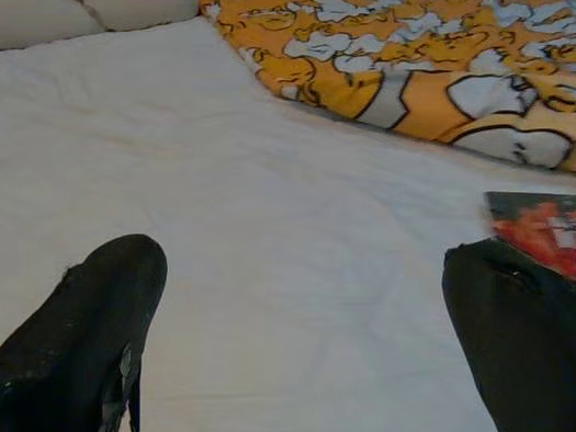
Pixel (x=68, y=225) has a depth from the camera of 0.466m.
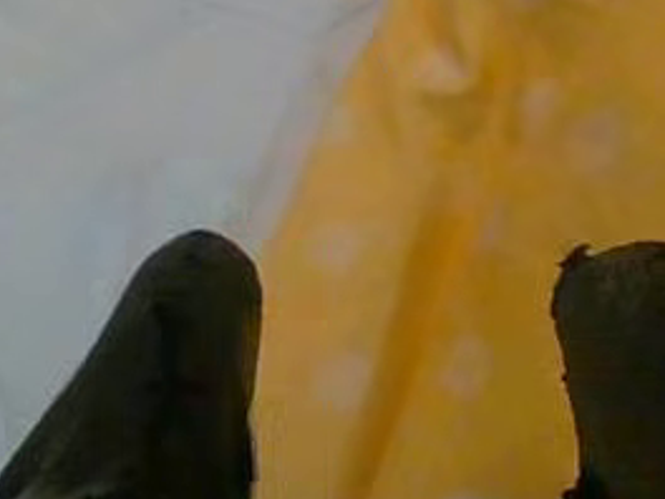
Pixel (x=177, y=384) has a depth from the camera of 0.077m.
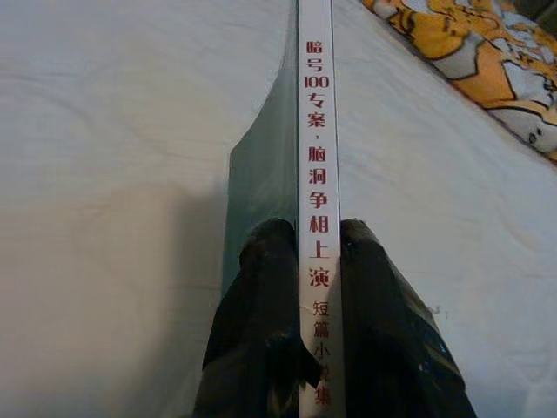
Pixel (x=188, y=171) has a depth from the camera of 0.269m.
